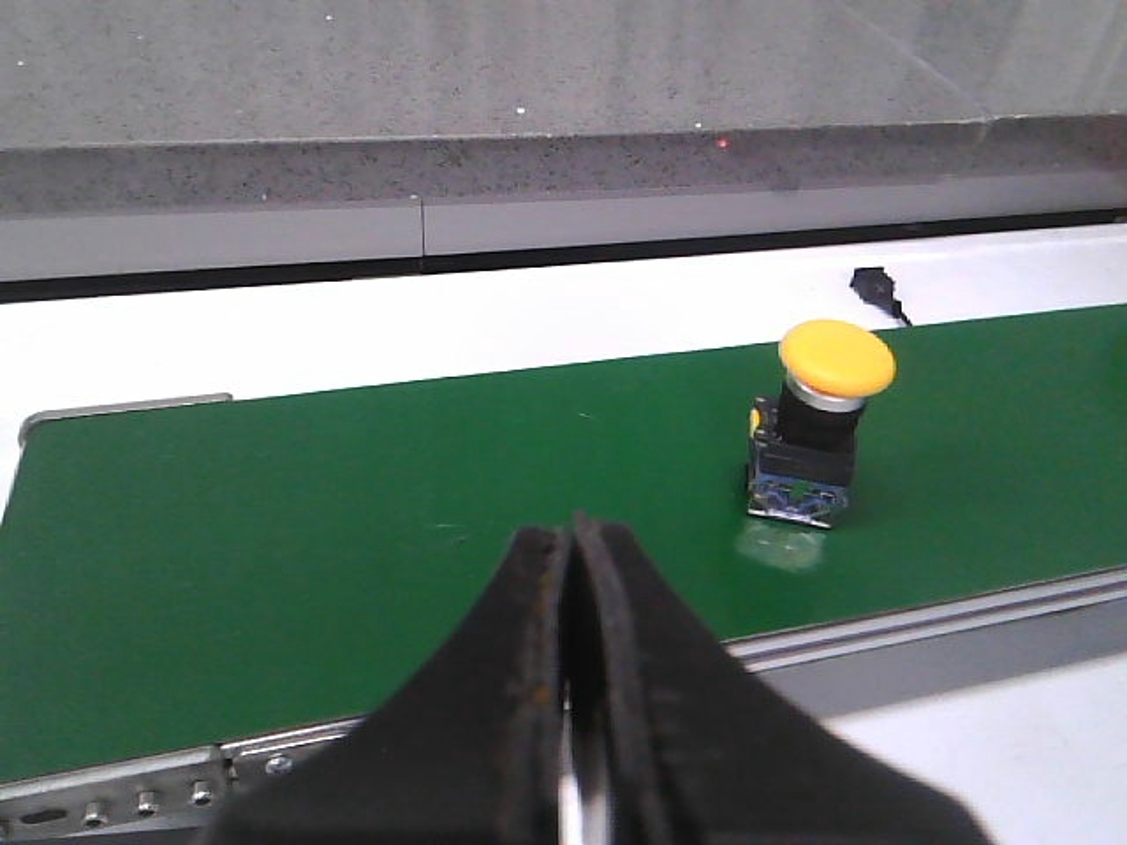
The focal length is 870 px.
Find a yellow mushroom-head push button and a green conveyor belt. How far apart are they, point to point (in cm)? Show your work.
Yellow mushroom-head push button: pixel (803, 439), depth ≈ 32.6 cm
Green conveyor belt: pixel (243, 567), depth ≈ 30.5 cm
Difference across the image ≈ 20.6 cm
Depth difference = 32.6 - 30.5 = 2.1 cm
Total distance = sqrt(difference across the image^2 + depth difference^2) = sqrt(20.6^2 + 2.1^2) = 20.7 cm
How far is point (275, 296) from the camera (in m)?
0.531
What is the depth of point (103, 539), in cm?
31.0
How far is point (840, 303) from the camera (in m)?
0.568
